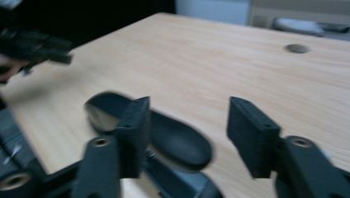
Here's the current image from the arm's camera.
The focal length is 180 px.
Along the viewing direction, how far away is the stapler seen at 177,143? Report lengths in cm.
14

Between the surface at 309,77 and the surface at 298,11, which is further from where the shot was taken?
surface at 298,11

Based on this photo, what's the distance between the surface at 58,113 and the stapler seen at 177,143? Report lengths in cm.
30

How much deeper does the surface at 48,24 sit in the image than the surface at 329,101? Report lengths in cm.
75

